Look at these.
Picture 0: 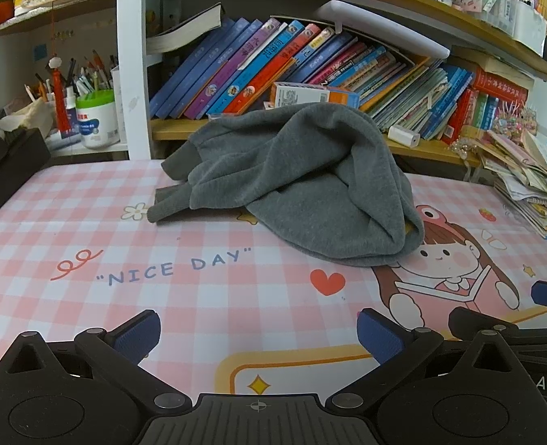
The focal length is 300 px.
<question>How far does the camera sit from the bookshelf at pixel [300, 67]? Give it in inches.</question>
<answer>Looking through the camera, the bookshelf at pixel [300, 67] is about 19.1 inches away.</answer>
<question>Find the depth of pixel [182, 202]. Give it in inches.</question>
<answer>The scene depth at pixel [182, 202] is 12.0 inches.</answer>
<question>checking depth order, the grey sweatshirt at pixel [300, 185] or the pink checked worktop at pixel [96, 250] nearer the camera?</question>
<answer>Depth-wise, of the grey sweatshirt at pixel [300, 185] and the pink checked worktop at pixel [96, 250], the nearer is the pink checked worktop.</answer>
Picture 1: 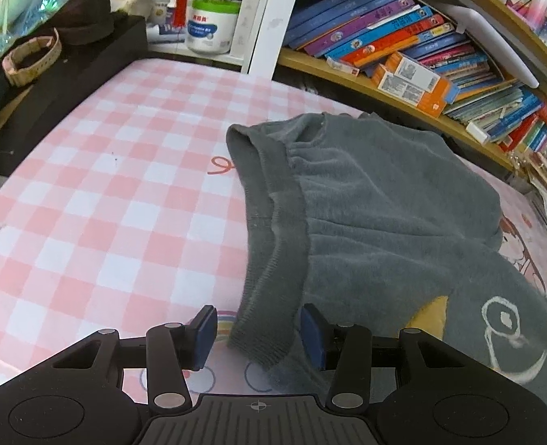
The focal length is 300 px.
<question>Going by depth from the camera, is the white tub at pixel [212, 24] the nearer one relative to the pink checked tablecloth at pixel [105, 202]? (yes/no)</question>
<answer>no</answer>
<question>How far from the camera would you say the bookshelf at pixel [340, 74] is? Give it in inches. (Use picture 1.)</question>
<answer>In camera coordinates, the bookshelf at pixel [340, 74] has a depth of 18.8 inches.</answer>
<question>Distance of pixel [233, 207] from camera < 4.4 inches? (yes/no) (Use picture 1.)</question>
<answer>no</answer>
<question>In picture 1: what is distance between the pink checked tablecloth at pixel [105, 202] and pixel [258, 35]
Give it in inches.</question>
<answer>A straight line from the pink checked tablecloth at pixel [105, 202] to pixel [258, 35] would be 13.9 inches long.</answer>
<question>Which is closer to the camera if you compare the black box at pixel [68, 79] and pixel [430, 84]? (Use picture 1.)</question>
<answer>Of the black box at pixel [68, 79] and pixel [430, 84], the lower depth value goes to the black box at pixel [68, 79].</answer>
